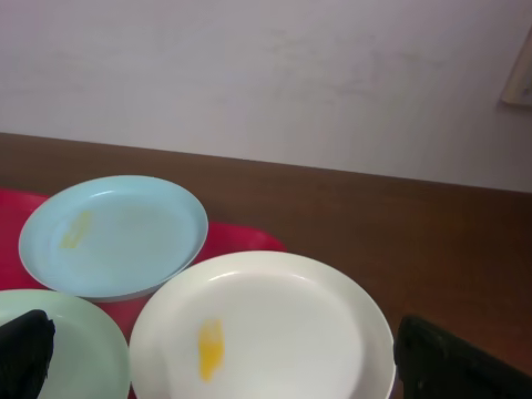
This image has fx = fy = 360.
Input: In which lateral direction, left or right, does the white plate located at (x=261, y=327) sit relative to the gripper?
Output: right
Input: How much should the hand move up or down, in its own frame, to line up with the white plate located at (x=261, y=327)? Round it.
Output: 14 cm down
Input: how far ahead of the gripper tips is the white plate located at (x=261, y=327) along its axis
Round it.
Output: ~15 cm
